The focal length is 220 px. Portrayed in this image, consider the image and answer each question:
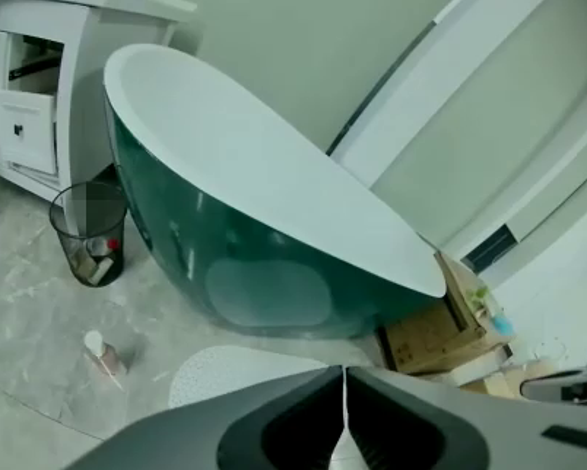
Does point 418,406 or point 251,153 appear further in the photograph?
point 251,153

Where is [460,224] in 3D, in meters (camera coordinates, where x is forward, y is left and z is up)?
(1.360, -1.243, 0.109)

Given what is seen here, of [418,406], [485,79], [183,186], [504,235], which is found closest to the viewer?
[418,406]

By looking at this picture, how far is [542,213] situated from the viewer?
130.6 cm

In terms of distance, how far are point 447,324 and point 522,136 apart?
4.292ft

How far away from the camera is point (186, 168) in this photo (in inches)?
12.06

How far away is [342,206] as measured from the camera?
101.4 centimetres

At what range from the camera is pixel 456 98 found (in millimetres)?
862

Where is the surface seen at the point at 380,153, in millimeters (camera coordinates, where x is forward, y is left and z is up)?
(991, -407, 405)

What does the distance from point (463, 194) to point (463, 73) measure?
80.8 cm

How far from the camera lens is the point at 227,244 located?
0.395m

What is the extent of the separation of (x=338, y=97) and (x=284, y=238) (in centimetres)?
92.2

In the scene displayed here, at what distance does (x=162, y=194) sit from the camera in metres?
0.326

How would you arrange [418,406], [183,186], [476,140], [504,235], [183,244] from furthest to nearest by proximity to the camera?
1. [504,235]
2. [476,140]
3. [183,244]
4. [183,186]
5. [418,406]

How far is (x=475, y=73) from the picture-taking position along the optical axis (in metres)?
0.759

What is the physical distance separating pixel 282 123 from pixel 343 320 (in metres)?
0.800

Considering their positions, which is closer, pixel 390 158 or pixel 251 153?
pixel 251 153

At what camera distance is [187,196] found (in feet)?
1.049

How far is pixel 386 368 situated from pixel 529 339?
2.944m

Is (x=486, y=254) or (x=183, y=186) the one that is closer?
(x=183, y=186)

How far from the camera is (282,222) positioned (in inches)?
14.67

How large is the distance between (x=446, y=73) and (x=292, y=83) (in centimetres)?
69.1

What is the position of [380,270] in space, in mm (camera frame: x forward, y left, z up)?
(498, -208, -86)
